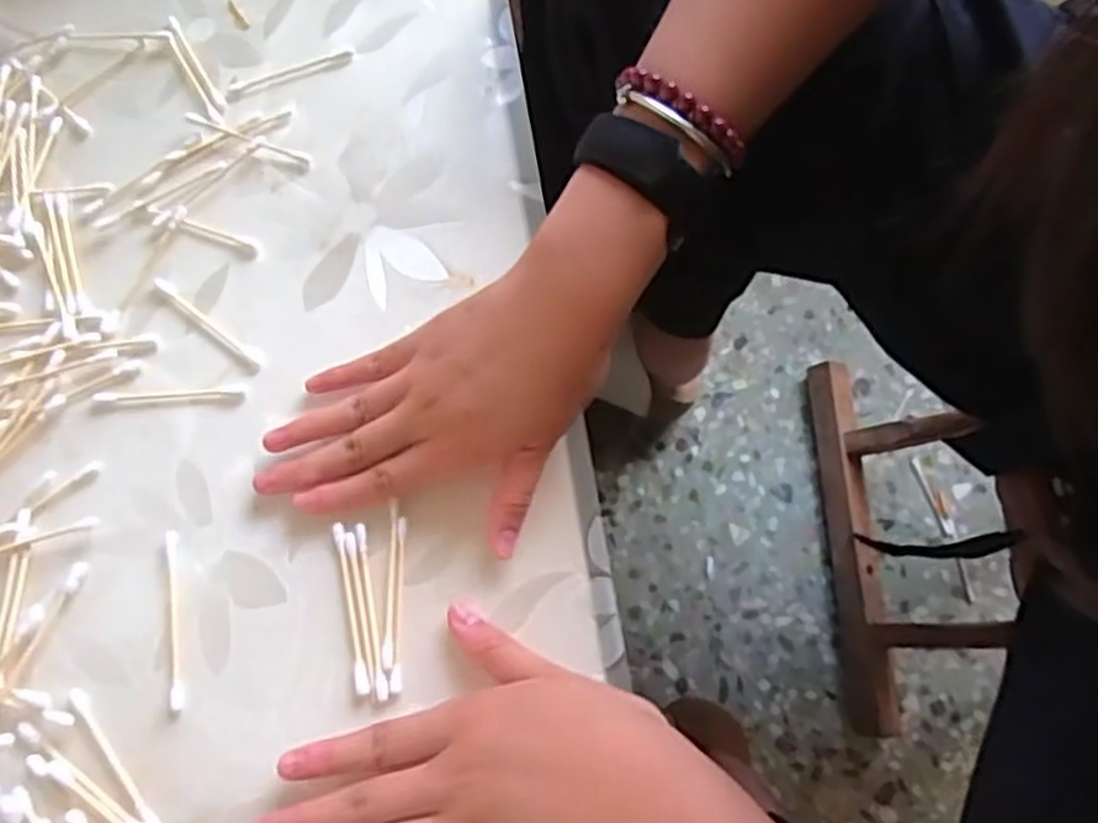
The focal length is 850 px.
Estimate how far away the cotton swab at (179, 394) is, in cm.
38.8
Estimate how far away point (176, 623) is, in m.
0.351
